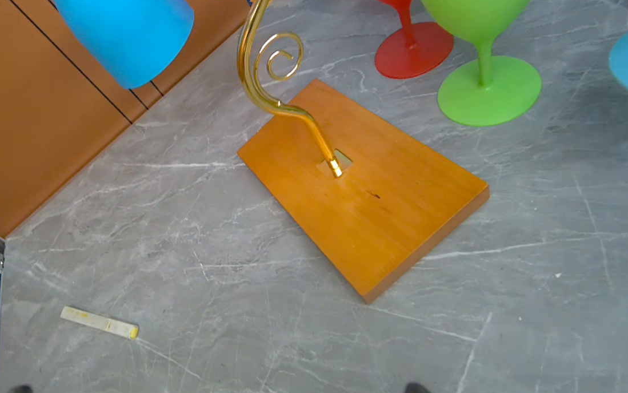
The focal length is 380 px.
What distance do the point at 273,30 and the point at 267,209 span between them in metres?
0.292

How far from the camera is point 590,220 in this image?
1.012 feet

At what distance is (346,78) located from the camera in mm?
457

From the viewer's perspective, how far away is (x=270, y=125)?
1.421 ft

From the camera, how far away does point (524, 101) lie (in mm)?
366

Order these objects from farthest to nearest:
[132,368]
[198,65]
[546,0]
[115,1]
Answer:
[198,65]
[546,0]
[132,368]
[115,1]

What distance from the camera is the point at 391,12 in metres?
0.485

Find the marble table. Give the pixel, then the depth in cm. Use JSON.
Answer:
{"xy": [277, 386], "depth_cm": 31.3}

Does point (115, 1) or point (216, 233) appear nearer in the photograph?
point (115, 1)

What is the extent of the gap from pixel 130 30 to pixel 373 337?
0.901ft

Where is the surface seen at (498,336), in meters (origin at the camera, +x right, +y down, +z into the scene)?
(0.113, 0.084, 0.289)

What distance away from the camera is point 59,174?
601 mm

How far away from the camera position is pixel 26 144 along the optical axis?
54.1 cm

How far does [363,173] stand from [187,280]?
206 millimetres

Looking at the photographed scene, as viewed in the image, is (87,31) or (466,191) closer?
(87,31)

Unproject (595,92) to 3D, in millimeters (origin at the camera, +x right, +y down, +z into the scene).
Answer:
(204, -74, 352)

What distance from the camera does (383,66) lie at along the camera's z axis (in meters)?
0.444

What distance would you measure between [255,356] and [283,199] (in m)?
0.134
